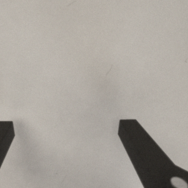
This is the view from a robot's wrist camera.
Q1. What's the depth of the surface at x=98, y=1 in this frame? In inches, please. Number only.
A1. 3.3

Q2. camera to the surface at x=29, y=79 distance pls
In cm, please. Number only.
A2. 9.5

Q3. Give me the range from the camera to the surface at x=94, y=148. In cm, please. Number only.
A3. 12.5

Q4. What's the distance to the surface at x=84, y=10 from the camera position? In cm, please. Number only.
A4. 8.5

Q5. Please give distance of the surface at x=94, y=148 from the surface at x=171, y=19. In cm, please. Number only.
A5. 9.5

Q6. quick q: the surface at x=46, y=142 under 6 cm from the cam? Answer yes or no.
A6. No.

